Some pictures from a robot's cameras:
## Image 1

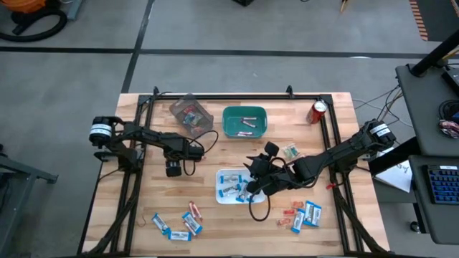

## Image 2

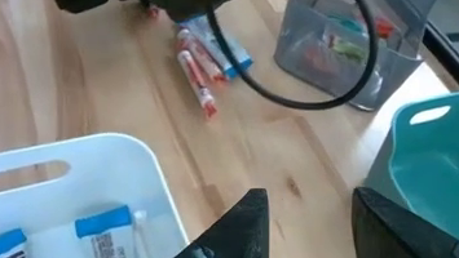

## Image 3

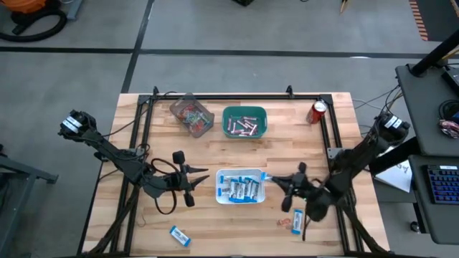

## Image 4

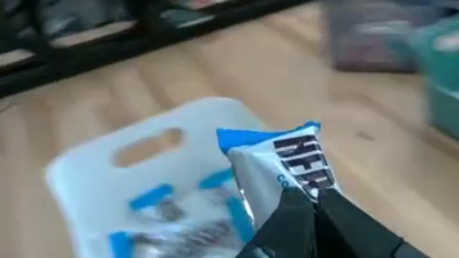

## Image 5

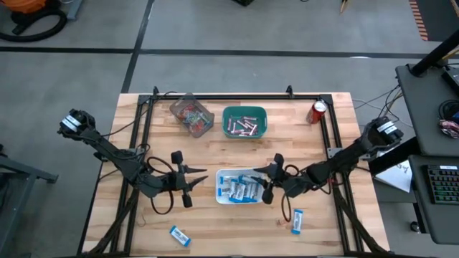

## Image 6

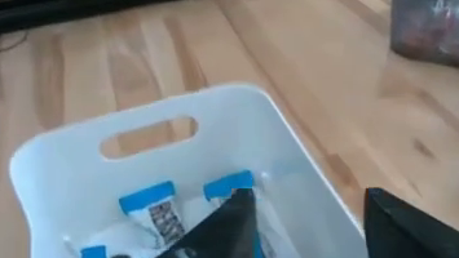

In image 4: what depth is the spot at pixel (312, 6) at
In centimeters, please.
Approximately 71.1 centimeters.
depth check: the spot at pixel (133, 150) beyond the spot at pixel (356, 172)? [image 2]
No.
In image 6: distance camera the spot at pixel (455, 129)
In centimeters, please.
Approximately 31.3 centimeters.
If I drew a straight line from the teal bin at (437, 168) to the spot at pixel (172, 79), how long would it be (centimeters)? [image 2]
Approximately 25.9 centimeters.
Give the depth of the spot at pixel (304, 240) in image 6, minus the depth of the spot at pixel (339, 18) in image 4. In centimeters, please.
-23.0 centimeters.
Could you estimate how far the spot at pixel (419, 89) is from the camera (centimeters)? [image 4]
Approximately 43.4 centimeters.
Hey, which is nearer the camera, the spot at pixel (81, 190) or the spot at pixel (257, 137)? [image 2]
The spot at pixel (81, 190).
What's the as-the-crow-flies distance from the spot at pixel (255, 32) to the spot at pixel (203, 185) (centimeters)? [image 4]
Approximately 36.5 centimeters.
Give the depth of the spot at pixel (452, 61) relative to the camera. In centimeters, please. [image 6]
Approximately 37.3 centimeters.
